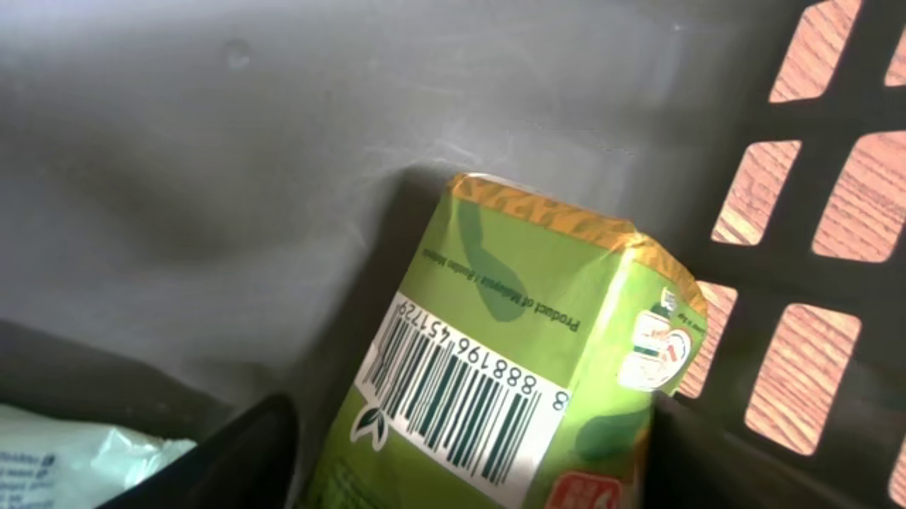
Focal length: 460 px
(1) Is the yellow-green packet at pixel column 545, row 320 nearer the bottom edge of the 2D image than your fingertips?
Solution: Nope.
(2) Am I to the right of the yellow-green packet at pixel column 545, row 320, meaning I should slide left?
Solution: nope
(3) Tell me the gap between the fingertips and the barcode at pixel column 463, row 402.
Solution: Close to 29 mm.
